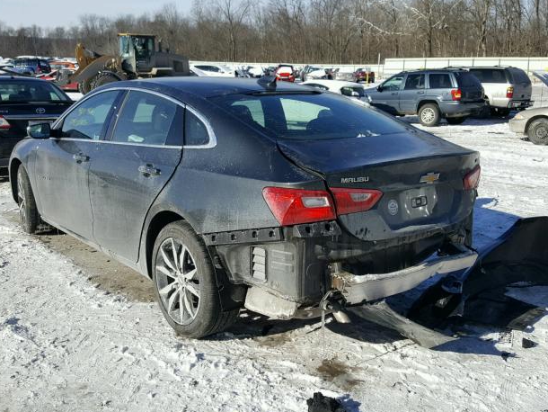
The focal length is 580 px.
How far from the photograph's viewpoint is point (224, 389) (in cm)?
333

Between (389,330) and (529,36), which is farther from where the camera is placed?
(529,36)

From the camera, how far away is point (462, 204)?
3834 millimetres

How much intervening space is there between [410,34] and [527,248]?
6873cm

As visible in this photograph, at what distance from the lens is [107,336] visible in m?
4.01

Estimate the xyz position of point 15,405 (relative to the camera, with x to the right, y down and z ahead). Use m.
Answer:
(-1.41, 1.09, 3.19)

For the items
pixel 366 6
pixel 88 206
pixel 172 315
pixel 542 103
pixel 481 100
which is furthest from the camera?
pixel 366 6

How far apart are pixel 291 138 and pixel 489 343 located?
6.16 feet

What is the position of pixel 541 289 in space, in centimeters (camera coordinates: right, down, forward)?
(220, 68, 479)

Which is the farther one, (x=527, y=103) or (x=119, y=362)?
(x=527, y=103)

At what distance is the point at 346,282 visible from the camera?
10.6 feet

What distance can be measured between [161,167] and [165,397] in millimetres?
1509

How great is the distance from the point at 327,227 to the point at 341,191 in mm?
216

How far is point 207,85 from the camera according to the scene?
4322 millimetres

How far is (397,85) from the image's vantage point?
19412mm

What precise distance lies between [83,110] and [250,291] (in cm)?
265

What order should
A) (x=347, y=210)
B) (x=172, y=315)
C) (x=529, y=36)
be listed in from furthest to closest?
1. (x=529, y=36)
2. (x=172, y=315)
3. (x=347, y=210)

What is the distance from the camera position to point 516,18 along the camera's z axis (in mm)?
61951

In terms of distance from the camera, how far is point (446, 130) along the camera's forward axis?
1693 cm

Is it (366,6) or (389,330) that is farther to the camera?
(366,6)

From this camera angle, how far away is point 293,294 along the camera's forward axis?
325 cm

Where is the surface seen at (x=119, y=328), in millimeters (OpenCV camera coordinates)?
(-1099, 870, 4136)

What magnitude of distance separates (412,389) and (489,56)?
65093 millimetres
